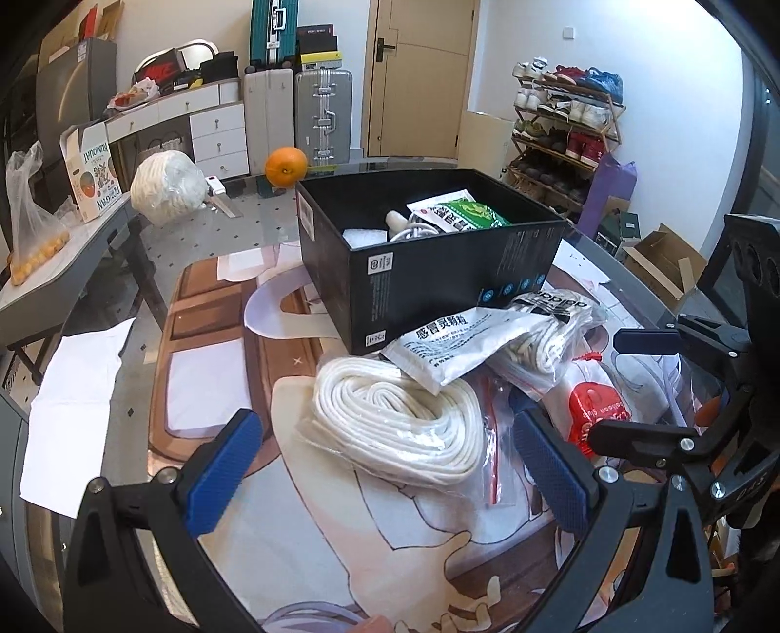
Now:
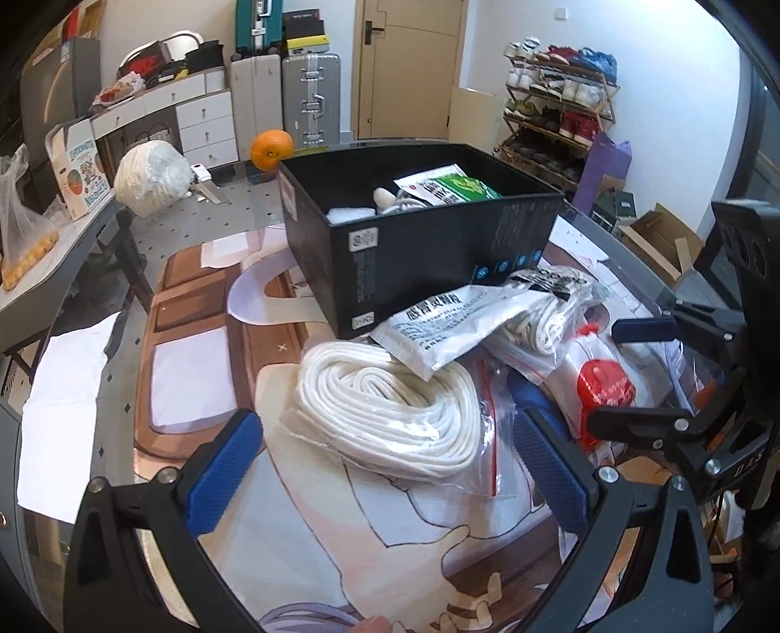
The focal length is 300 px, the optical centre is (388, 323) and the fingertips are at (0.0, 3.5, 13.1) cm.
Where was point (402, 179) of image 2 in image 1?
[414, 203]
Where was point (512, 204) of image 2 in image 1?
[518, 231]
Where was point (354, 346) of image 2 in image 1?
[367, 362]
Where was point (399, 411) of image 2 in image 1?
[409, 423]
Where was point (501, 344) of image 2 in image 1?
[504, 363]
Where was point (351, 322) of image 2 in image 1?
[365, 339]
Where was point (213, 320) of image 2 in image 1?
[230, 332]
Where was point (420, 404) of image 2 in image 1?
[427, 417]
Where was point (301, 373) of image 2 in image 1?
[316, 385]
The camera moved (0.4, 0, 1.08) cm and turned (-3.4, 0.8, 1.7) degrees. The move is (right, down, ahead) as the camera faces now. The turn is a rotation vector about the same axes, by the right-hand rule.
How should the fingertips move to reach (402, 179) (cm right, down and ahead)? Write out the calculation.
Same point in image 1: (414, 203)
Lens distortion: small
Without the rotation = (414, 203) rotated by (3.4, -0.8, -1.7) degrees = (406, 181)
Disparity in x = 406 − 402 = 4 px, too small to triangulate
Estimated depth ≈ 22.3 cm
Right of the camera ≈ 1.1 cm
Down from the camera ≈ -11.7 cm
From the fingertips = (right, down, depth) − fingertips = (1.1, -11.7, 22.3) − (0.0, 3.5, 13.1) = (1.1, -15.2, 9.2) cm
Would closing now pinch that exact spot? no
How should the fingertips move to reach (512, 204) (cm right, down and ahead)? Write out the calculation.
Same point in image 1: (518, 231)
Lens distortion: too large to triangulate
Estimated depth ≈ 15.8 cm
Right of the camera ≈ 7.4 cm
Down from the camera ≈ -7.1 cm
From the fingertips = (right, down, depth) − fingertips = (7.4, -7.1, 15.8) − (0.0, 3.5, 13.1) = (7.4, -10.6, 2.7) cm
Would closing now pinch that exact spot? no
